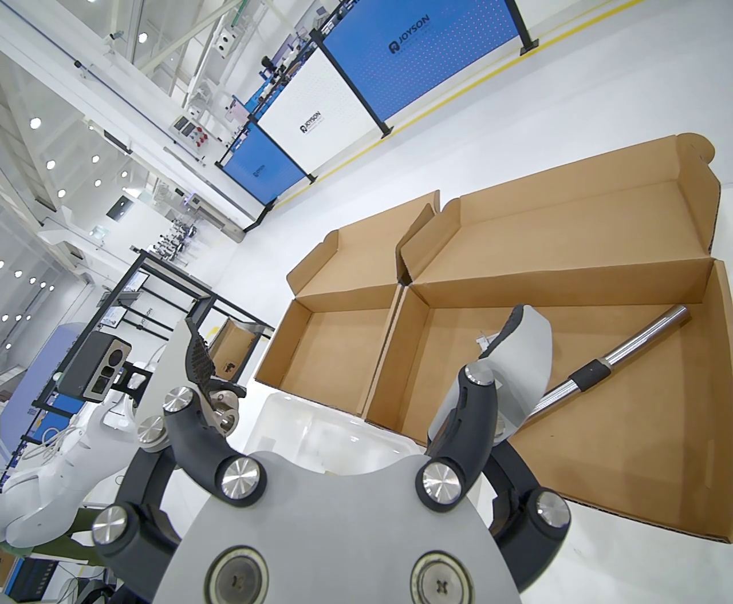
Q: please estimate depth for pixel <139, 202>
A rough figure will do. Reply in plain English.
A: 4.7 meters from the camera.
Q: Which one is closer up, pixel <430, 80> or pixel <305, 90>? Reply in plain English.
A: The nearer one is pixel <430, 80>.
Q: How far away from the viewer does pixel <121, 93> sit? A rough figure will do. Reply in plain English.
A: Approximately 2.9 meters.
Q: What's the depth to pixel <606, 322>? A rough figure will do. Reply in plain English.
A: About 0.3 meters.
Q: Give me the range from the camera to pixel <201, 103>. A rough figure will do. Reply in plain English.
A: 4.1 meters from the camera.
Q: Find the distance between pixel <434, 241> and the camera. A rough figure will do. Reply in plain English.
A: Roughly 0.5 meters from the viewpoint.
Q: Now find how far pixel <606, 322> is from pixel <430, 80>. A rough figure will do. Reply in plain English.
A: The distance is about 3.0 meters.
Q: Give me the direct distance from pixel <305, 90> to pixel <139, 202>. A rough figure will do. Reply in plain English.
A: The distance is about 3.7 meters.
